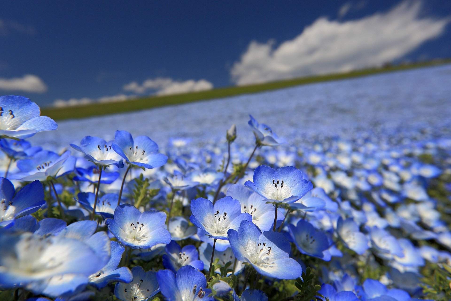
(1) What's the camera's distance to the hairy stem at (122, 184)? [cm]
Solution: 11.3
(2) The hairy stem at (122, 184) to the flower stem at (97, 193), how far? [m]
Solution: 0.010
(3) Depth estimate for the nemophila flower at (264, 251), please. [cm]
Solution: 10.3
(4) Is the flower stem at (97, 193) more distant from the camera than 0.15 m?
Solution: Nope
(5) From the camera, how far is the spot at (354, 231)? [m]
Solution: 0.165
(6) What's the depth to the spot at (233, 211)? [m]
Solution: 0.108
